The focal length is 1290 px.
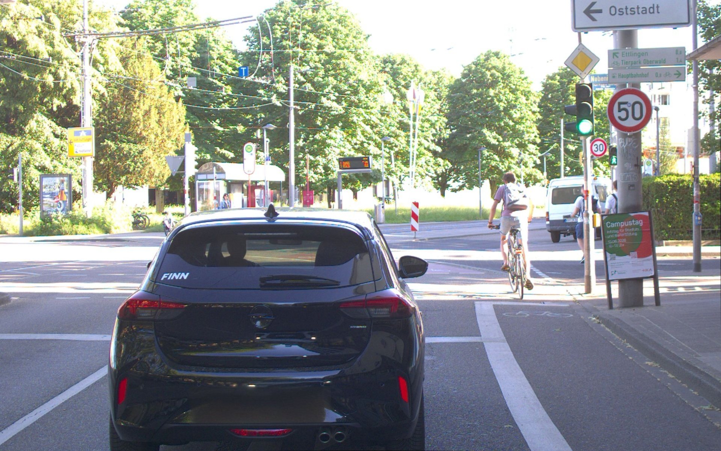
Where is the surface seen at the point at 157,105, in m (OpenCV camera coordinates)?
(-9.65, -5.55, 62.08)

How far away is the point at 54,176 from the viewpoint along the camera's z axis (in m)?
55.6

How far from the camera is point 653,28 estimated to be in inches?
658

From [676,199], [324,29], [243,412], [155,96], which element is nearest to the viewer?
[243,412]

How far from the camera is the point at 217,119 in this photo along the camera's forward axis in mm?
77914

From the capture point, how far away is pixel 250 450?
6.34 metres

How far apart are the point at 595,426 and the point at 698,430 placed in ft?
2.20

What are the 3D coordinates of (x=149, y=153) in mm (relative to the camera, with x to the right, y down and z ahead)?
(-10483, -3355, 64757)

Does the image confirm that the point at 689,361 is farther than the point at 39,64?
No

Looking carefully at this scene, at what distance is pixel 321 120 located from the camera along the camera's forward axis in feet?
249

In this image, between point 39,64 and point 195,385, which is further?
point 39,64

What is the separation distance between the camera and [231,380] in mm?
6424

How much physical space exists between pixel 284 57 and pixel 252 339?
6785cm

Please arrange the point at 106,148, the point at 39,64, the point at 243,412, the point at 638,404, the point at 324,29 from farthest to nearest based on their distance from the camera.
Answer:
the point at 324,29 → the point at 39,64 → the point at 106,148 → the point at 638,404 → the point at 243,412

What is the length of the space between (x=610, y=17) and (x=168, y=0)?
61144 millimetres

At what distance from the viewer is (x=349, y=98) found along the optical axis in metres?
74.8

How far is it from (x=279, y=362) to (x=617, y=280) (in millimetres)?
17609

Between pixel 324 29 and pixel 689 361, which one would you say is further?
pixel 324 29

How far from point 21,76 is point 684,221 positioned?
33.1 metres

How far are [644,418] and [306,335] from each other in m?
3.44

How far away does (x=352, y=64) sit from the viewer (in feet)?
244

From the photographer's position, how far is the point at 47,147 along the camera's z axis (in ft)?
191

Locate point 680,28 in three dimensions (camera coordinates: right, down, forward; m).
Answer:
(4.18, -2.48, 16.66)
